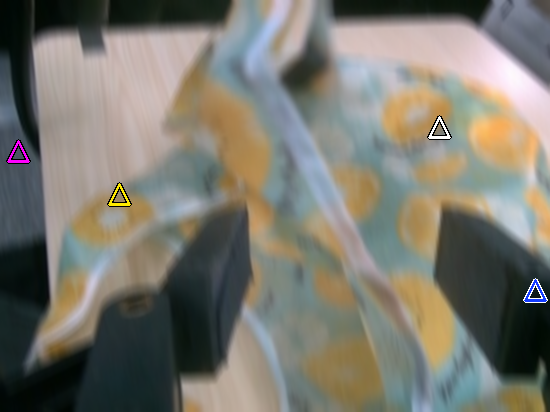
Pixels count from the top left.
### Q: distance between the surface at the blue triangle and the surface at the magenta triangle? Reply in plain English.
About 131.1cm apart.

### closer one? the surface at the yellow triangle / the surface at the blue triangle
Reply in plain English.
Should be the surface at the blue triangle.

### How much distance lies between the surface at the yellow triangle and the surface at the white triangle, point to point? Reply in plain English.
Close to 21.6cm.

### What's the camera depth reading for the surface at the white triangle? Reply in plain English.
Roughly 23.3cm from the viewpoint.

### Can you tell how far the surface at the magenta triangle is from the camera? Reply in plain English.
Approximately 111.4cm.

